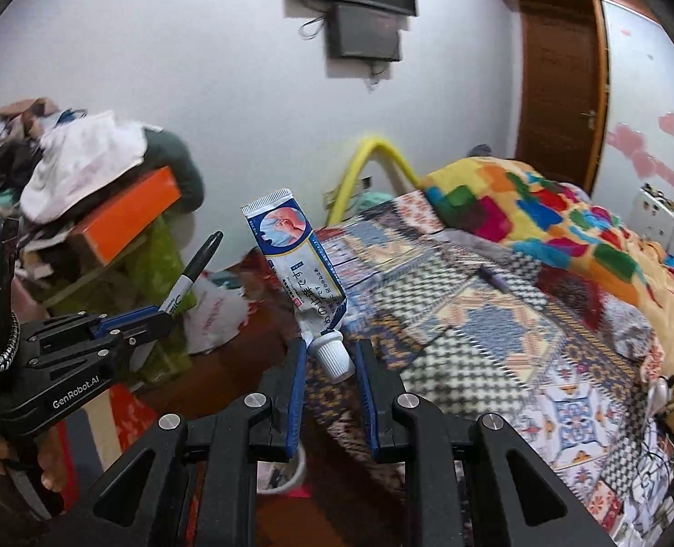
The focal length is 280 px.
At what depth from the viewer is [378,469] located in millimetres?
403

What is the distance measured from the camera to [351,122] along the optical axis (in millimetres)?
1256

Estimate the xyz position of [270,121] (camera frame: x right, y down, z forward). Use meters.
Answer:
(-0.274, -0.646, 1.036)

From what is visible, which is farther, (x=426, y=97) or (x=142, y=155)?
(x=426, y=97)

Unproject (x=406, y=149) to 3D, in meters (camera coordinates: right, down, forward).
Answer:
(0.433, -0.761, 1.565)

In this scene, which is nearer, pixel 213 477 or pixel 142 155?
pixel 213 477

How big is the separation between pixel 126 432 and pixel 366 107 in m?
1.627

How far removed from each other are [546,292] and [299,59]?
124.0cm

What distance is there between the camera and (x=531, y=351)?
0.395 m

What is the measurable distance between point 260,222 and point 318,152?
4.096 ft

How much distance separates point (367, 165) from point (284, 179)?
0.503 metres

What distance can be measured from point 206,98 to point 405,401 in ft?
3.794

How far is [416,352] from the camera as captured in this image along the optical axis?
0.431 m

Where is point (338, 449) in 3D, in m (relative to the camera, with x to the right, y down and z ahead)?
(0.009, 0.516, 0.702)

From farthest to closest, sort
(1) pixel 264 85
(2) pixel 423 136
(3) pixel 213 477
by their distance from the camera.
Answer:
(2) pixel 423 136 > (1) pixel 264 85 > (3) pixel 213 477

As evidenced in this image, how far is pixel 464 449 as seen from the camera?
0.209 ft

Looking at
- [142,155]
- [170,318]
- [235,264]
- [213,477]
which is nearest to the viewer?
[213,477]

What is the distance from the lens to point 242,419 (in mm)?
69

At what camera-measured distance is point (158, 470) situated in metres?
0.045

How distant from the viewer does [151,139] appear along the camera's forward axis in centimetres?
56.1

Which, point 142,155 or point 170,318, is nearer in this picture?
point 170,318

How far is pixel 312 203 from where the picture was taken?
138.4 centimetres

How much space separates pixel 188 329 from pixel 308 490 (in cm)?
72.0
